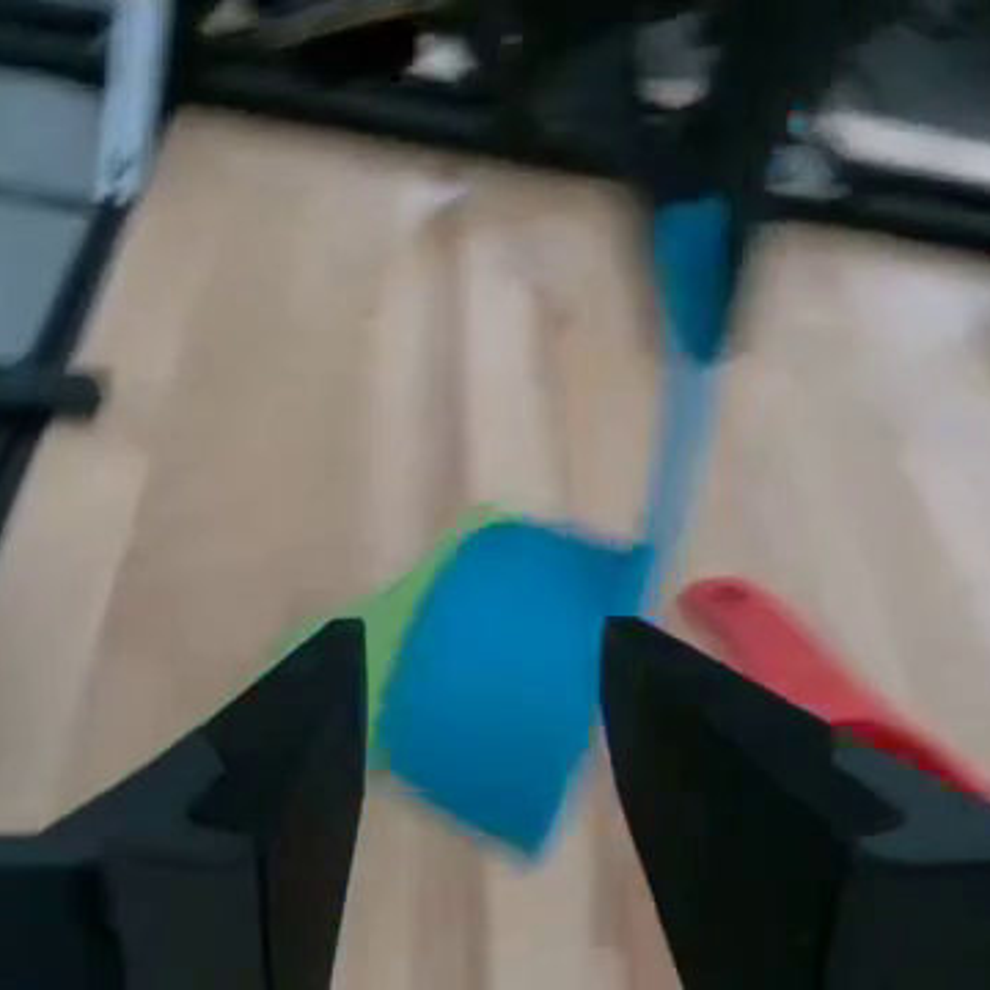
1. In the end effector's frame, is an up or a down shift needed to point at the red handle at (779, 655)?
The gripper should go down.
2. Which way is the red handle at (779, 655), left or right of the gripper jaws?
Should be right.
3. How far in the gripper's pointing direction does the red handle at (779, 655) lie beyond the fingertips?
Roughly 0.162 metres.
